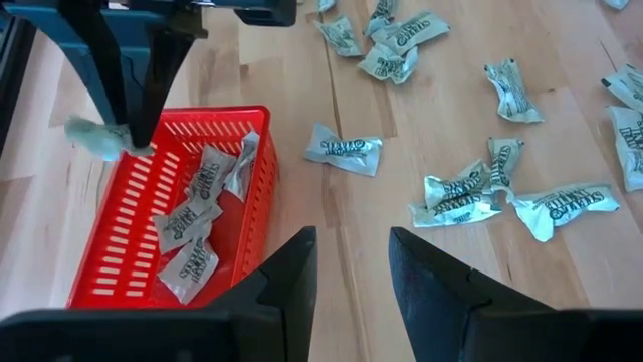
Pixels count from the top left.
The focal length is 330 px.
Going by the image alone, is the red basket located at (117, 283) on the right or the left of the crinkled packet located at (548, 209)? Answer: Left.
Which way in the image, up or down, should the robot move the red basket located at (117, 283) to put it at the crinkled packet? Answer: Up.
